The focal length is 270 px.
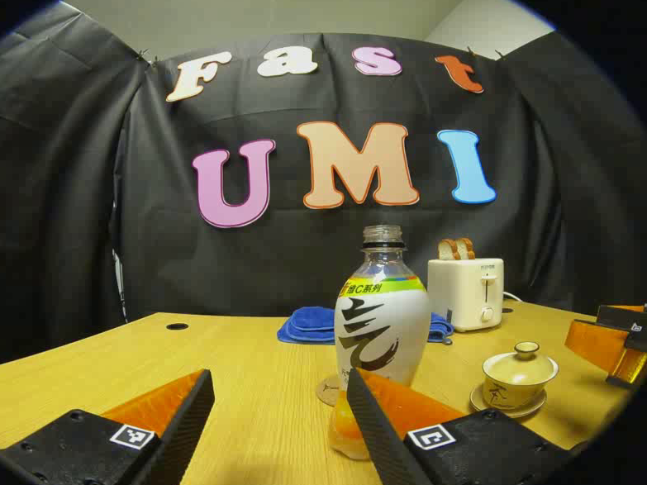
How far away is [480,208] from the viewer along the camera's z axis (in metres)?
0.78

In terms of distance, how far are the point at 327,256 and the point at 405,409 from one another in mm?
655

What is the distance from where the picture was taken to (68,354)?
25.4cm

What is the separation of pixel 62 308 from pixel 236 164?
81.9 cm

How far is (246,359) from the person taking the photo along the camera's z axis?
376mm

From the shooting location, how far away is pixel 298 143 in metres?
0.76

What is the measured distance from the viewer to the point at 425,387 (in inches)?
10.45

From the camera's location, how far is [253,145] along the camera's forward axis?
0.75m

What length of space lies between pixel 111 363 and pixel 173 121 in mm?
900

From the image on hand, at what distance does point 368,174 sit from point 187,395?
77.2cm

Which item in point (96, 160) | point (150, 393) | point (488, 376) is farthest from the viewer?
point (96, 160)

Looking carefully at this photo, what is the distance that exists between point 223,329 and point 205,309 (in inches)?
8.29

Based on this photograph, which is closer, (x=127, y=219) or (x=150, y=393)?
(x=150, y=393)

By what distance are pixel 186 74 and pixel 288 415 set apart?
1.24 metres

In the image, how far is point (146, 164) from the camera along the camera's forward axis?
0.73m

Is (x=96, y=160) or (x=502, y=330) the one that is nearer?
(x=502, y=330)

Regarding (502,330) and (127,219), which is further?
(127,219)

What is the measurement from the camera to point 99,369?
0.807 feet

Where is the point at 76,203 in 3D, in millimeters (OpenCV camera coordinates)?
(-834, -174, 602)

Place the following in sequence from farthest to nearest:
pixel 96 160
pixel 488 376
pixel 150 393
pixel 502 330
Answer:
pixel 96 160 → pixel 502 330 → pixel 488 376 → pixel 150 393

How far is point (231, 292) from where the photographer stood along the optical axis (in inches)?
28.62

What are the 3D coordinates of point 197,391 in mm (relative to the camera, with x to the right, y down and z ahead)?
(-60, 85, 101)

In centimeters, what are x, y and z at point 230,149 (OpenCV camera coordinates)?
(-28.2, -33.9, 75.4)
